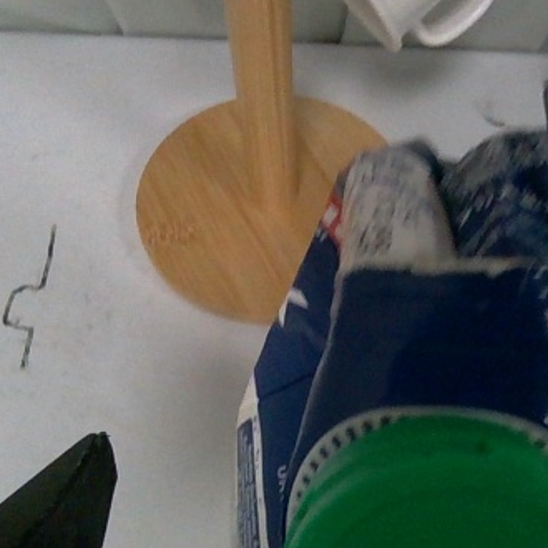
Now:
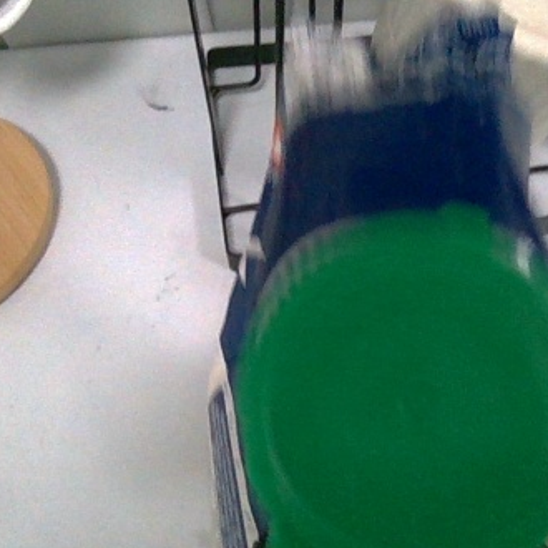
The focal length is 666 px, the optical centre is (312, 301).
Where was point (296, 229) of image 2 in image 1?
on the gripper
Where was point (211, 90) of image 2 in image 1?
out of view
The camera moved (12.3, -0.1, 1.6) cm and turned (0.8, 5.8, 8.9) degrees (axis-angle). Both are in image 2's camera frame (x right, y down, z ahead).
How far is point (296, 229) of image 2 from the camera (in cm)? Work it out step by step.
In image 1: it moves with the camera, so can't triangulate
Estimated depth: about 6.7 cm
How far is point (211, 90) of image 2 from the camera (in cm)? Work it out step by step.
In image 1: out of view, so can't triangulate
Estimated depth: about 33.6 cm
